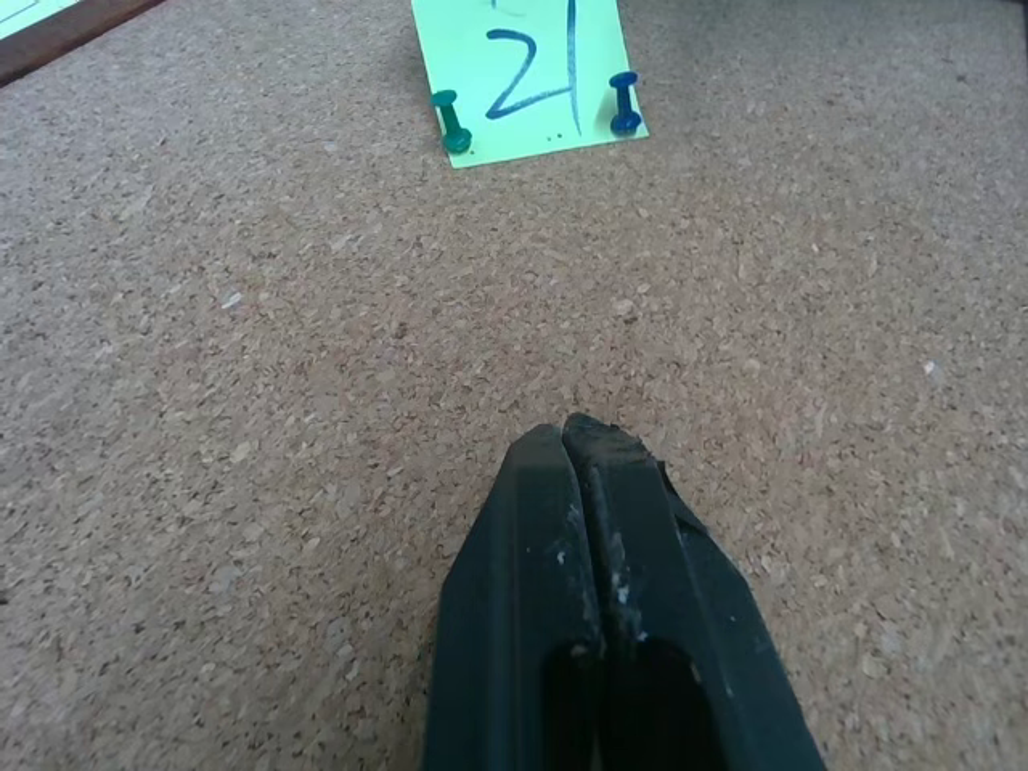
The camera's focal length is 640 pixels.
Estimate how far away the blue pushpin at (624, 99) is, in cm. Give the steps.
Real size: about 1.5 cm
Endpoints: (624, 73), (626, 135)
Apparent size = sqrt((626 - 624)^2 + (135 - 73)^2) = 62 px
Distance = focal length * real size / apparent size = 640 * 1.5 / 62 = 15.5 cm
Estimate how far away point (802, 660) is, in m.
0.088
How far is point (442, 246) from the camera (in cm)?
13.7
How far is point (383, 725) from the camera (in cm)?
8.3
